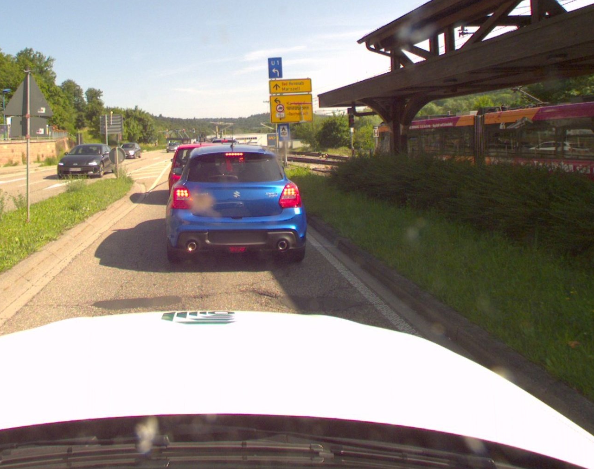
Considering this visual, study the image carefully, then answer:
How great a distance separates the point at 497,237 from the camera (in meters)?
6.51

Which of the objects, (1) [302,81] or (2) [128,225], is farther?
(1) [302,81]

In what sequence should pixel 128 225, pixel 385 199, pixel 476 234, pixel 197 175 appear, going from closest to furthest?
1. pixel 197 175
2. pixel 476 234
3. pixel 128 225
4. pixel 385 199

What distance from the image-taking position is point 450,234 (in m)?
6.80

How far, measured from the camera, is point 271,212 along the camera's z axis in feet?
17.8

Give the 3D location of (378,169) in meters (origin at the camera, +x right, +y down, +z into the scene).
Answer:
(1.57, -1.35, 9.76)

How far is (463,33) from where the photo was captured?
13766mm

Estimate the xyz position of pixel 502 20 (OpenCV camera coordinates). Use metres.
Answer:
(3.98, -4.22, 9.43)

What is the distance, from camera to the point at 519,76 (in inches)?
393

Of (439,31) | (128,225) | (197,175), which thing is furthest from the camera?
(439,31)

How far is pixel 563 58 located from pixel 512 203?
3073 mm

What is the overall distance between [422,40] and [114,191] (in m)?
9.04

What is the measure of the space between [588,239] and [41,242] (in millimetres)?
6375

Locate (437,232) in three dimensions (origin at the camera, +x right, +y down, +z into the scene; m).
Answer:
(1.82, -0.09, 6.91)

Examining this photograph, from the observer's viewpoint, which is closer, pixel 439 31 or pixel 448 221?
pixel 448 221

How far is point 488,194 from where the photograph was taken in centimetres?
672

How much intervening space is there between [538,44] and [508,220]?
2.41m

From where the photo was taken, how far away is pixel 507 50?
7.15 m

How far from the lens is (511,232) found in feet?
22.1

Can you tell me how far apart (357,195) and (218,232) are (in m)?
5.74

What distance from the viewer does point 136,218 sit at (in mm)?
8574

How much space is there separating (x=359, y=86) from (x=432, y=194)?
4509 mm

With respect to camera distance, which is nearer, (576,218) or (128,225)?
(576,218)
